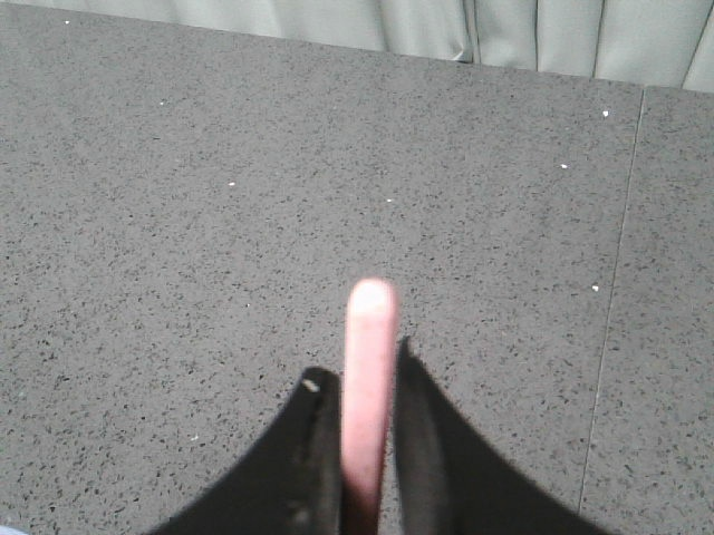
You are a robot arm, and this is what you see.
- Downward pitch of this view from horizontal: 49 deg
